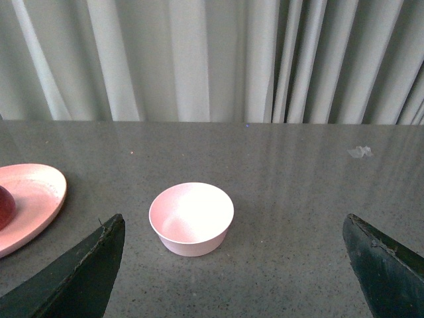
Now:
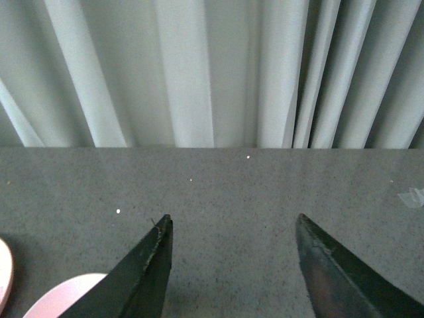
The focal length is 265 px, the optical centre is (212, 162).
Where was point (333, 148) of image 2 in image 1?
[303, 121]
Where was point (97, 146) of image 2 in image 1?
[114, 118]
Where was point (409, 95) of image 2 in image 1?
[357, 81]
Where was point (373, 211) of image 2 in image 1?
[327, 161]
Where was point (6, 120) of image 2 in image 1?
[43, 96]
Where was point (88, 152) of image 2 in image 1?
[108, 123]
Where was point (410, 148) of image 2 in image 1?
[362, 122]
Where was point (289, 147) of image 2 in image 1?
[269, 122]
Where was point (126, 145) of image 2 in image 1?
[139, 119]
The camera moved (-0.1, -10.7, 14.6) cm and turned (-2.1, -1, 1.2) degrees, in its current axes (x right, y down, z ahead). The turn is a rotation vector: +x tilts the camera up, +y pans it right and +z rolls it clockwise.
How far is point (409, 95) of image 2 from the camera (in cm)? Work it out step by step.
Match in image 1: (357, 81)
Lens distortion: small
Corrected for the turn = (357, 81) rotated by (2.1, 1, -1.2) degrees = (363, 66)
Disparity in x = 363 - 409 = -46 px
Pixels from centre = 363 - 212 = 151 px
Depth = (focal length * move right - pixels from centre * move ahead) / disparity = (265 * (-0.1) - 151 * 14.6) / (-46) = (-26.5 - 2204.6) / (-46) = -2231.1 / (-46) = 48.5 cm
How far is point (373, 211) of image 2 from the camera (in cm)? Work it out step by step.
Match in image 1: (327, 161)
Lens distortion: small
Corrected for the turn = (327, 161) rotated by (2.1, 1, -1.2) degrees = (333, 149)
Disparity in y = 149 - 211 = -62 px
Pixels from centre = 149 - 162 = -13 px
Depth = (focal length * move down - pixels from centre * move ahead) / disparity = (265 * (-10.7) - (-13) * 14.6) / (-62) = (-2835.5 - (-189.8)) / (-62) = -2645.7 / (-62) = 42.7 cm
